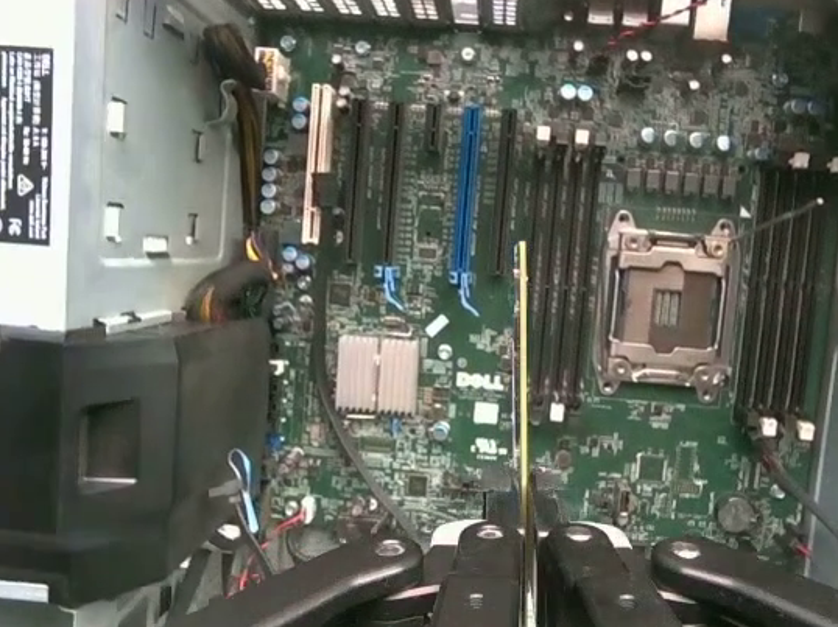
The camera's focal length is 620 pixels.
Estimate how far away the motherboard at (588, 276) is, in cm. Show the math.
Actual span ≈ 30.8 cm
Endpoints: (282, 263), (830, 288)
Span in pixels = √((830 − 282)² + (288 − 263)²) = 549 px
Distance = focal length × actual span ÷ span in pixels = 620 × 30.8 ÷ 549 = 34.8 cm
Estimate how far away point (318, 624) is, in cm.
8.6
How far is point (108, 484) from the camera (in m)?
0.224
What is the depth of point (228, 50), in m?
0.277
